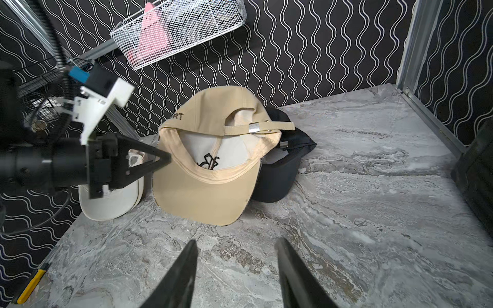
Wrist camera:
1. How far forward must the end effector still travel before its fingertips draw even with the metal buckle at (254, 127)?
Roughly 28.8 cm ahead of the tips.
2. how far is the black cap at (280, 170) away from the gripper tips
It's 32.8 cm.
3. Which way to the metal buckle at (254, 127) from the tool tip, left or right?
That's right.
